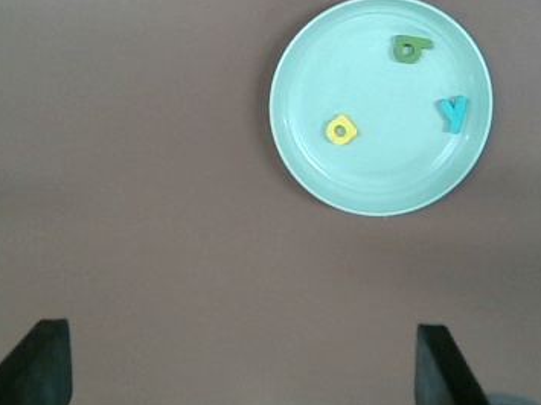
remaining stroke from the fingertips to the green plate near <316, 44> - 37.9 cm
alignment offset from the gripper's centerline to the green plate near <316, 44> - 4.0 cm to the right, 8.6 cm up
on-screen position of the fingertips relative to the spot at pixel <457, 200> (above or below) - below
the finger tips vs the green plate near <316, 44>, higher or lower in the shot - lower
